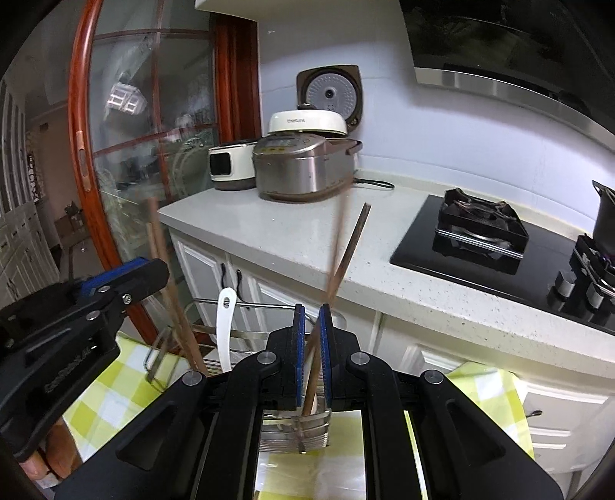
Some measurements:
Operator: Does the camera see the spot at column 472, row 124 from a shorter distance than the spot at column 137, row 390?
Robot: no
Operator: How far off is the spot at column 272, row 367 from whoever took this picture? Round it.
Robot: around 0.07 m
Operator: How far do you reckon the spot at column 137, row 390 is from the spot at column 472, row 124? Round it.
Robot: around 1.05 m
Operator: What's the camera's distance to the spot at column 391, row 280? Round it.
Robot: around 0.33 m
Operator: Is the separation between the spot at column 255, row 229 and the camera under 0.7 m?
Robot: yes
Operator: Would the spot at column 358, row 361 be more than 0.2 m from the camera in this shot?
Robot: no
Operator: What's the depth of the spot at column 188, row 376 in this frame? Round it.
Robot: around 0.06 m
